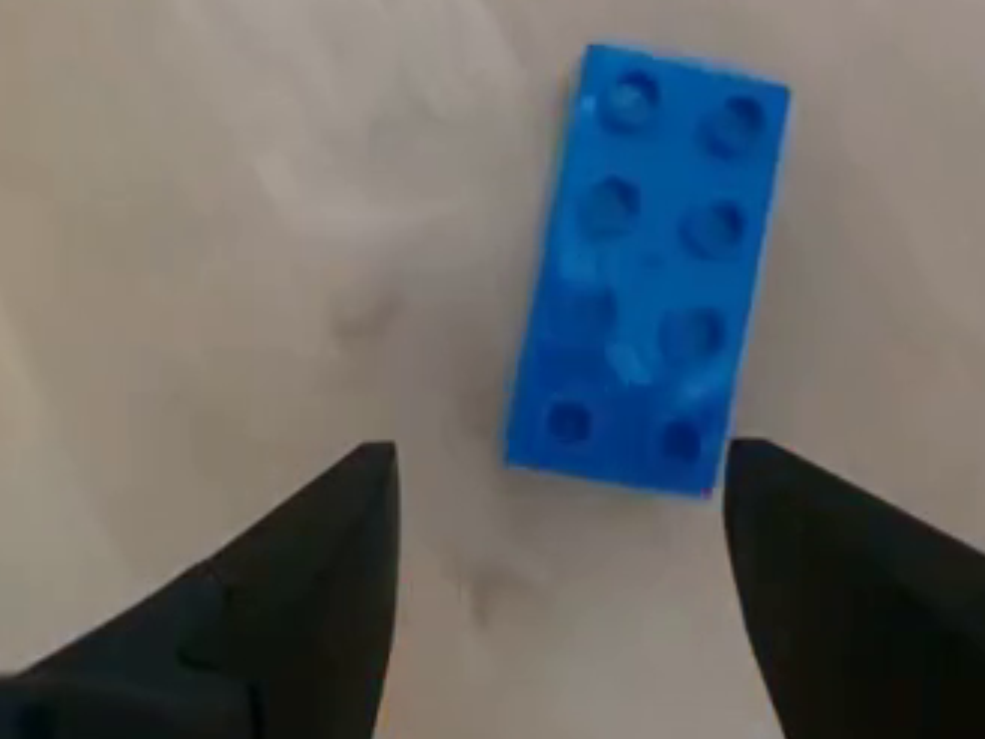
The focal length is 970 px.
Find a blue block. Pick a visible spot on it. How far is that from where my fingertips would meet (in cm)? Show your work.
Where the fingertips would meet: at (559, 479), depth ≈ 10.9 cm
Blue block: at (678, 124), depth ≈ 14.0 cm
Forward = object depth - fingertip depth = 14.0 - 10.9 = 3.1 cm
Right of the fingertips ≈ 2.0 cm
Down from the fingertips ≈ -4.6 cm
Distance = √(forward² + right² + down²) = √(3.1² + 2.0² + (-4.6)²) = 5.9 cm
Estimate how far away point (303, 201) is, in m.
0.158
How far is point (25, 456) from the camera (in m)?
0.155
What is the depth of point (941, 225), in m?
0.163
